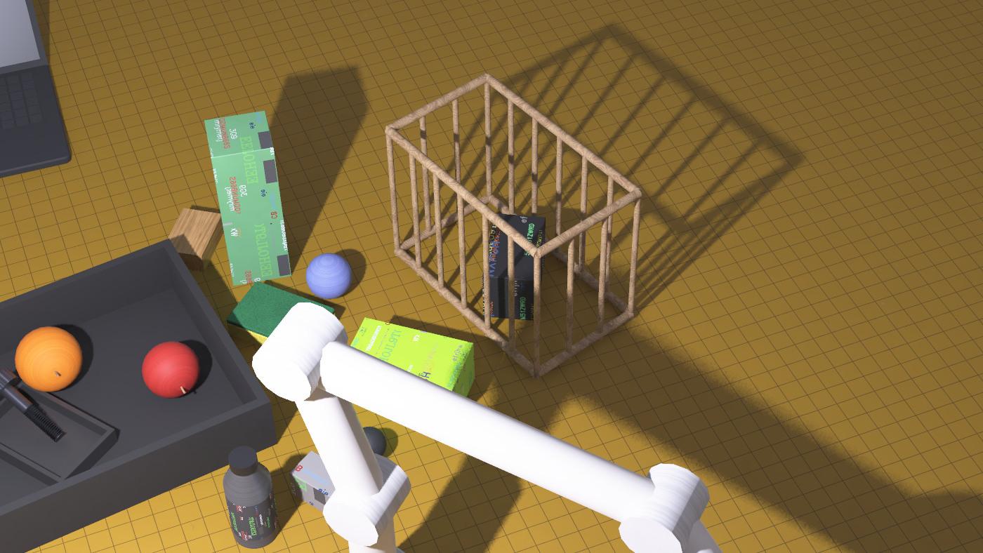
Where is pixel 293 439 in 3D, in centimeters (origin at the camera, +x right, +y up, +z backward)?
(-22.7, -18.7, -198.5)

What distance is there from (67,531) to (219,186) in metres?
0.436

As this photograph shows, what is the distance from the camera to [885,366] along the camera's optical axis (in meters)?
2.049

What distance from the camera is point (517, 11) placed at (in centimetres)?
253.9

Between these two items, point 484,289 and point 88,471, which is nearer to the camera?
point 88,471

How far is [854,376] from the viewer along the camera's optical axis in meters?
2.039

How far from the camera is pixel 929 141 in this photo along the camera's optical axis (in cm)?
232.7

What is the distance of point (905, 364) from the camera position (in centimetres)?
205.1

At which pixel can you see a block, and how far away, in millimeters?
[196,237], 2177 millimeters

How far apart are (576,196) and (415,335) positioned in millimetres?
365

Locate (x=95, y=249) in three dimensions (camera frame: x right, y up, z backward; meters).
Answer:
(-0.505, 0.034, -2.205)

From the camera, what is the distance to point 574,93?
7.896 ft

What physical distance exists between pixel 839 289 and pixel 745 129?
314 millimetres

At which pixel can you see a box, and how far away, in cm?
(522, 267), 207.3 cm

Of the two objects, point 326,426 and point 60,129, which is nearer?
point 326,426

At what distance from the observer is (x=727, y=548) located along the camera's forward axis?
73.68 inches

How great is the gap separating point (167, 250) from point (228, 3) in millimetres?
598

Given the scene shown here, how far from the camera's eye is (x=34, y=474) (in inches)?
76.42
